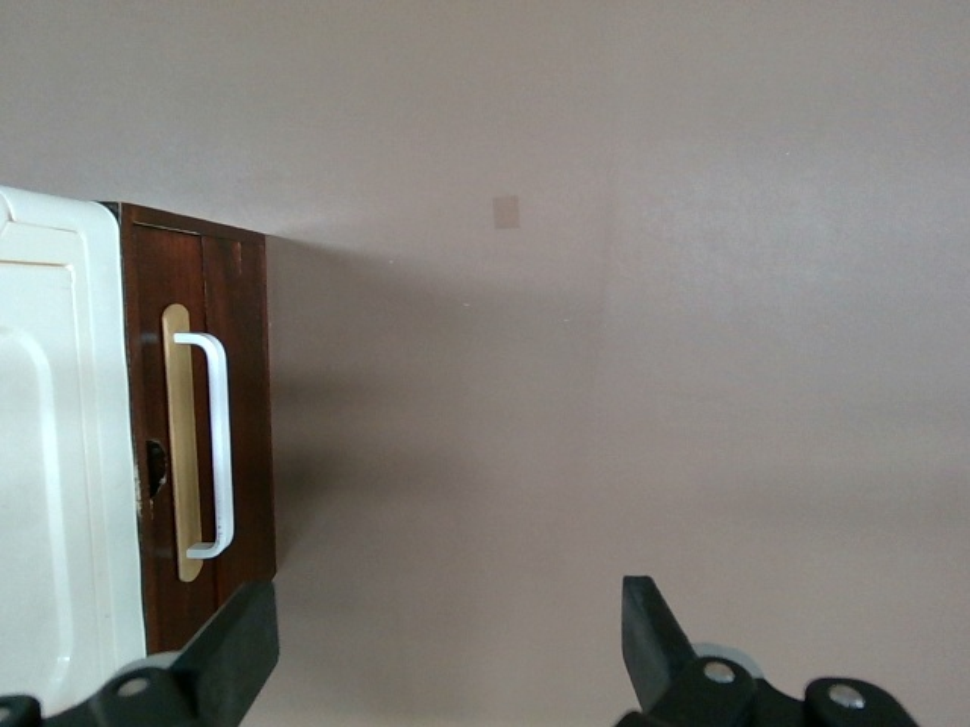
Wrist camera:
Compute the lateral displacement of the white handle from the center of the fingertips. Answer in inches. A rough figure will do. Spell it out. seven inches left
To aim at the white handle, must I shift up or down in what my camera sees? up
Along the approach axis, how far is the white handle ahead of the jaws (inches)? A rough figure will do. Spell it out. ten inches
